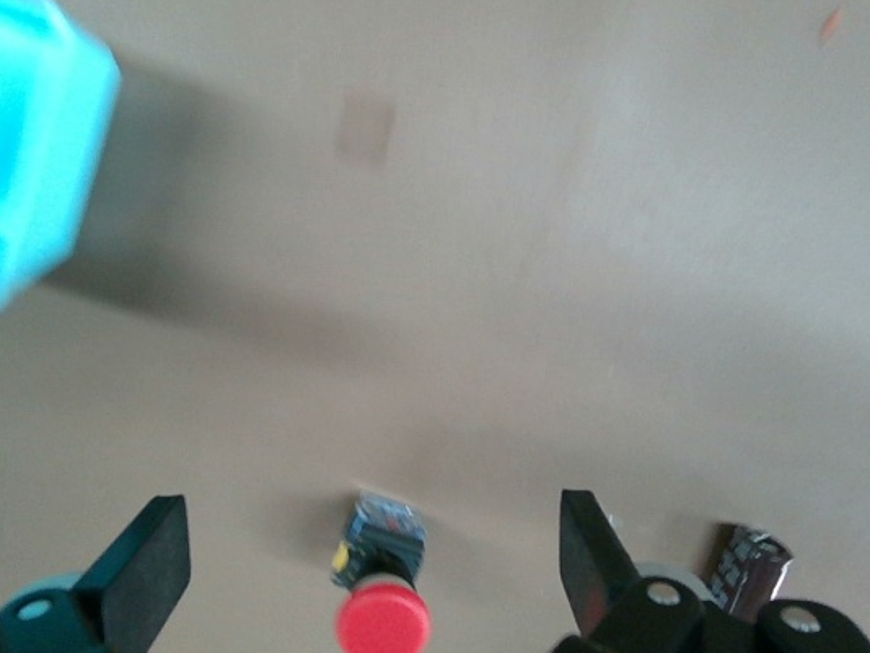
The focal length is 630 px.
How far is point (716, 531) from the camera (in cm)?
35.0
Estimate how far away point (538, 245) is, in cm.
30.8
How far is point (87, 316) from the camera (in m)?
0.293
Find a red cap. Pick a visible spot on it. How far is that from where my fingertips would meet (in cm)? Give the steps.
Where the fingertips would meet: at (377, 507), depth ≈ 16.4 cm
Red cap: at (383, 619), depth ≈ 25.4 cm
Forward = object depth - fingertip depth = 25.4 - 16.4 = 9.0 cm
Right of the fingertips ≈ -0.3 cm
Down from the fingertips ≈ 8.0 cm
Distance = sqrt(forward^2 + right^2 + down^2) = sqrt(9.0^2 + (-0.3)^2 + 8.0^2) = 12.0 cm
